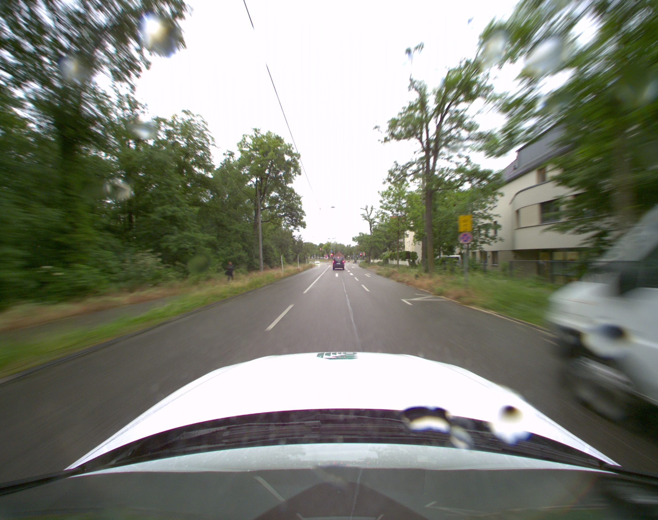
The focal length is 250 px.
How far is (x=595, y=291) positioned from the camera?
238 cm

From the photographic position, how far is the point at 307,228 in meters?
37.6

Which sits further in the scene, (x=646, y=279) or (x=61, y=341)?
(x=61, y=341)

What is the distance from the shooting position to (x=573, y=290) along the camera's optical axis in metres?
2.74

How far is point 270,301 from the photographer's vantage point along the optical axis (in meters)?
9.80

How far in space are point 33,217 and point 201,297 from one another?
6094 mm

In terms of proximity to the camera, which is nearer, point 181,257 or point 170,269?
point 170,269

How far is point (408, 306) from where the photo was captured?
8.28 metres

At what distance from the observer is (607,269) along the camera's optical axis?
7.40ft

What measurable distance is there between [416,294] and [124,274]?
17.0m

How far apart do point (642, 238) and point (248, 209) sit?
40.8 metres

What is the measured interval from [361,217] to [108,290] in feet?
126

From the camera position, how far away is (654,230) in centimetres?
205

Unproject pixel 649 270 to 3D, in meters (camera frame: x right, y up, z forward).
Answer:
(2.78, -0.10, 2.17)

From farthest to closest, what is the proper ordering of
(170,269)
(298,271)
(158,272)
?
(298,271), (170,269), (158,272)

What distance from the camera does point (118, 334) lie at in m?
5.66

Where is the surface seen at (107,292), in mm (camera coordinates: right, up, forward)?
(-10226, -1518, 11109)

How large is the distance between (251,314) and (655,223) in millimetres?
7723

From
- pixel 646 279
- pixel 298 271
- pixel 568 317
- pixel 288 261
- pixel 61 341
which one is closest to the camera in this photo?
pixel 646 279

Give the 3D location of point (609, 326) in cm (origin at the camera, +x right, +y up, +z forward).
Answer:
(258, -62, 230)

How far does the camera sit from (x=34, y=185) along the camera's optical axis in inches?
392

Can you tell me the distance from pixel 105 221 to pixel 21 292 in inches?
288

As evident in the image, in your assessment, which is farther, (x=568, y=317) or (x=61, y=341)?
(x=61, y=341)
